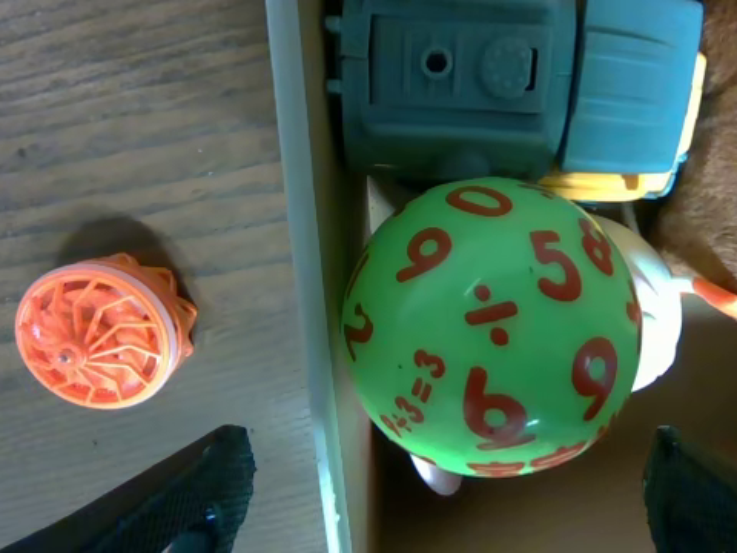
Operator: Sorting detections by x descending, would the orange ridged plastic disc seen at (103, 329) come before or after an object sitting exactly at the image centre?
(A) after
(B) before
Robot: A
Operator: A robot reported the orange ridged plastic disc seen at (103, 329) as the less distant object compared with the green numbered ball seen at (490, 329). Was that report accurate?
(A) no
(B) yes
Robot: A
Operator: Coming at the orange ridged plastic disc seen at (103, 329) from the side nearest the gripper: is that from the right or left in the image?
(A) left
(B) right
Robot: B
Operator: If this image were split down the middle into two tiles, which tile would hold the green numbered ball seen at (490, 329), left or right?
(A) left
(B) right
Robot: B
